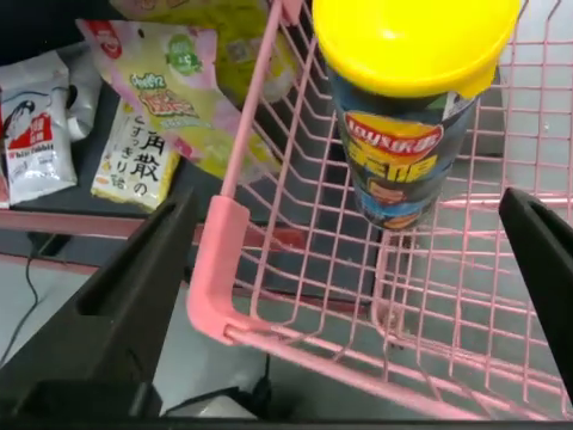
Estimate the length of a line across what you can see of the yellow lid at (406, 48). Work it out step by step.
True size ≈ 5.8 cm
Edges: (321, 48), (501, 48)
Apparent size = 501 - 321 = 180 px
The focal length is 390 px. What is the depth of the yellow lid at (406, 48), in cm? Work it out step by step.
Depth = focal length * true size / apparent size = 390 * 5.8 / 180 = 12.6 cm
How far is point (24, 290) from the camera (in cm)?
118.1
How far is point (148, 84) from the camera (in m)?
0.37
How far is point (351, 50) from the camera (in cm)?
12.6
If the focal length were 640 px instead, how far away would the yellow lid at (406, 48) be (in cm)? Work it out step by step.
Depth = focal length * true size / apparent size = 640 * 5.8 / 180 = 20.6 cm
